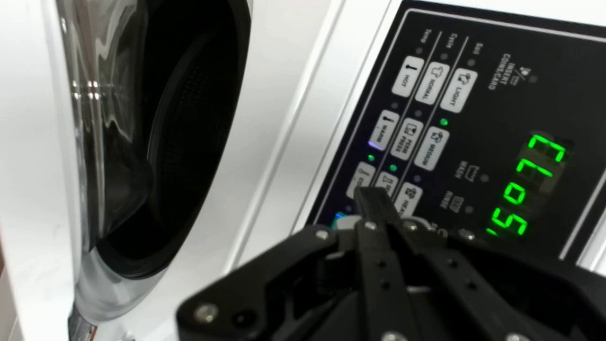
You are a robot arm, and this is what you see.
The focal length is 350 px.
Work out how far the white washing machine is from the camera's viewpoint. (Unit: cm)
69.0cm.
